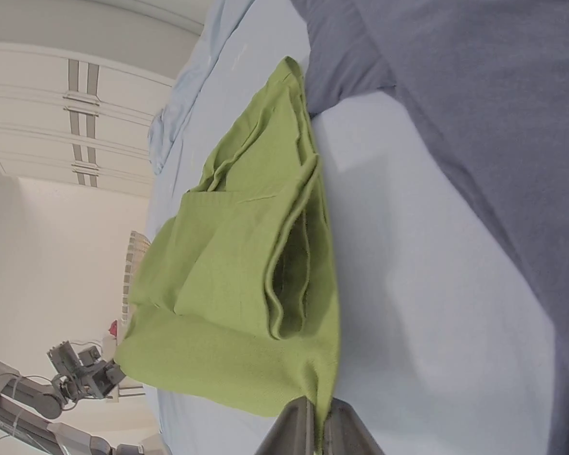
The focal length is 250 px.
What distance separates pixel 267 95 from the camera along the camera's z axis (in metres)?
0.19

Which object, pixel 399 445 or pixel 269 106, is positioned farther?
pixel 269 106

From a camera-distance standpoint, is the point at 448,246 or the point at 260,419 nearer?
the point at 448,246

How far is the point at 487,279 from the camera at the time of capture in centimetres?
5.5

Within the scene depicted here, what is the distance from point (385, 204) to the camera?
91 mm

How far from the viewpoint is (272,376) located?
0.11 meters

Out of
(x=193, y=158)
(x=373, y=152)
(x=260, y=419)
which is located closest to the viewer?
(x=373, y=152)

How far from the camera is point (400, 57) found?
0.276 ft

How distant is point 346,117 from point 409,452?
14.9 centimetres

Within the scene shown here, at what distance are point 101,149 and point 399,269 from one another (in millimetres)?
2207

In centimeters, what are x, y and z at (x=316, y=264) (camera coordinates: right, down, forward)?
(1.4, 1.6, 10.9)

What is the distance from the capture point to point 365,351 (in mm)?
82

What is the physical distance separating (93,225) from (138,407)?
2222 mm

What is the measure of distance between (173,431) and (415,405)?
16.71 inches

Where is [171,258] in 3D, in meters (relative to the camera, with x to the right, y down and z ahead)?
(-0.125, 0.031, 0.265)

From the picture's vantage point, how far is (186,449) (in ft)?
0.81

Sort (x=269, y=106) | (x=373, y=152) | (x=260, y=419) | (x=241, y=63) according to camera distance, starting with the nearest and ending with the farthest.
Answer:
1. (x=373, y=152)
2. (x=260, y=419)
3. (x=269, y=106)
4. (x=241, y=63)

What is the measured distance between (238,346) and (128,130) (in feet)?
6.16

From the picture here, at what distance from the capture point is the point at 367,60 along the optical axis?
0.351 ft

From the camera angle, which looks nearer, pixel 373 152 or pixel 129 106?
pixel 373 152

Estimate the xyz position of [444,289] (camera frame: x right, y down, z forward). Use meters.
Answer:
(0.049, 0.018, 0.065)

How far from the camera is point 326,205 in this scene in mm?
110

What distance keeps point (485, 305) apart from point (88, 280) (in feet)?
10.23
